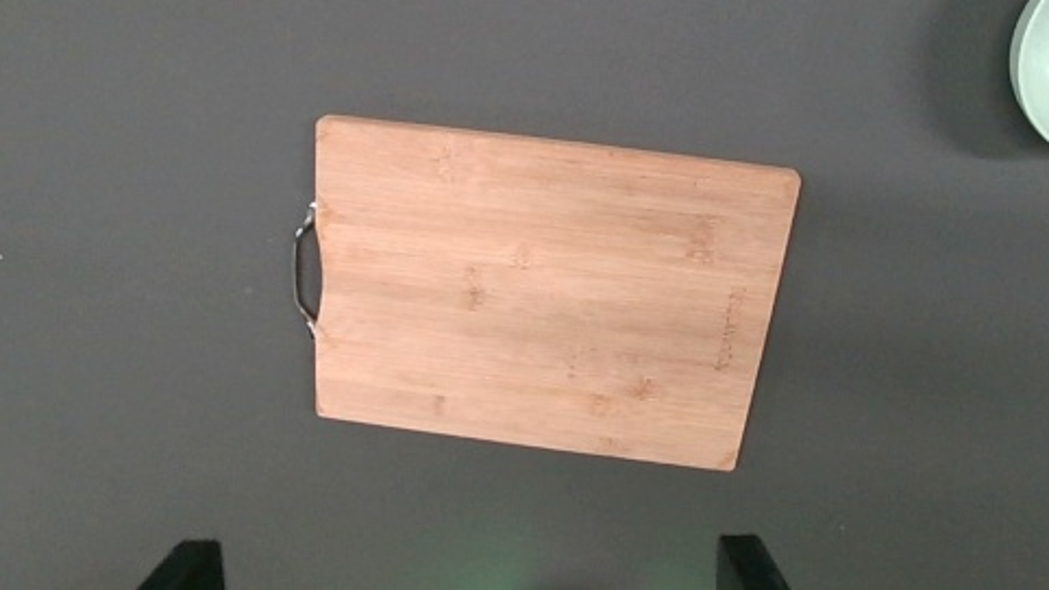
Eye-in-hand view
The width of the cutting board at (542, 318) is 32.6 cm.
